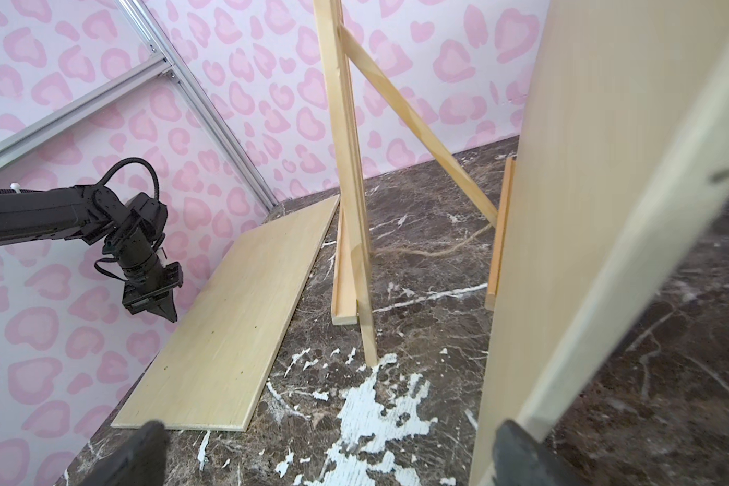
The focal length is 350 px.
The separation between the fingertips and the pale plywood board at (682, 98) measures 9.7 cm.
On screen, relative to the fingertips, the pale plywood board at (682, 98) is higher.
